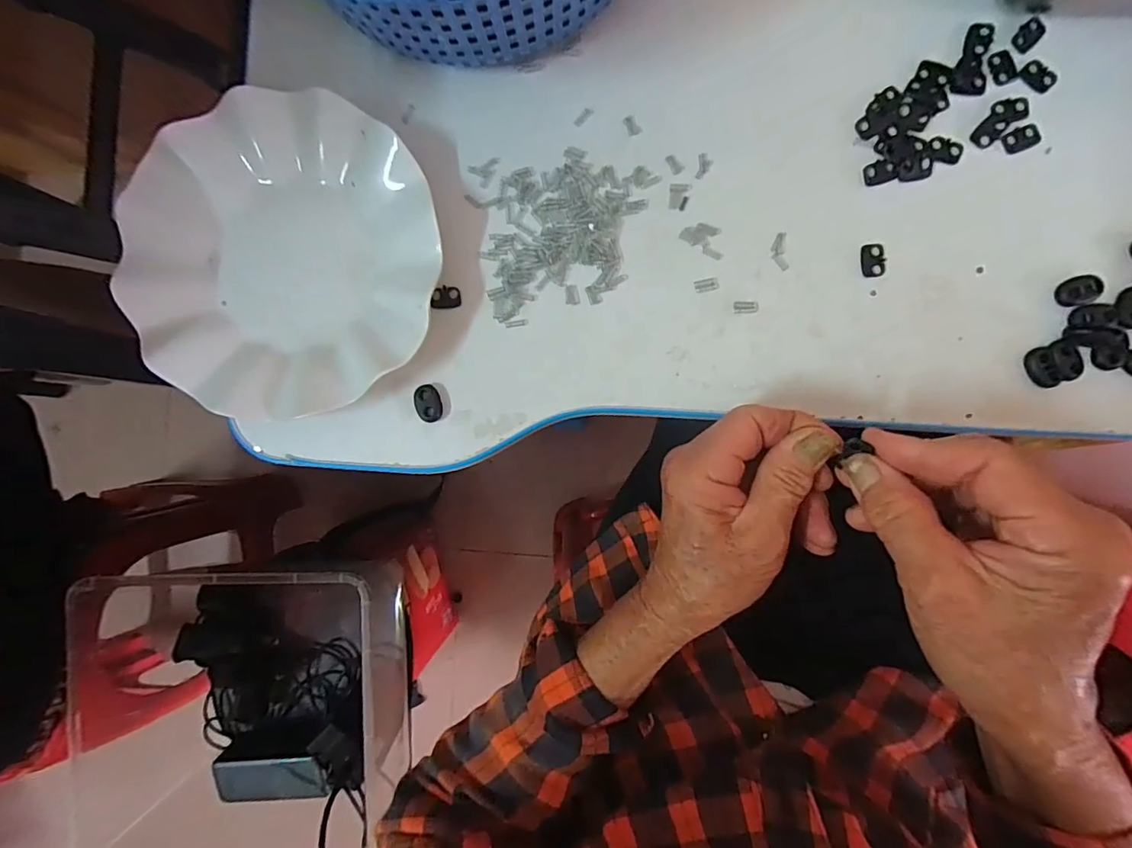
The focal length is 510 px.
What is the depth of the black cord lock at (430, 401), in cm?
29.8
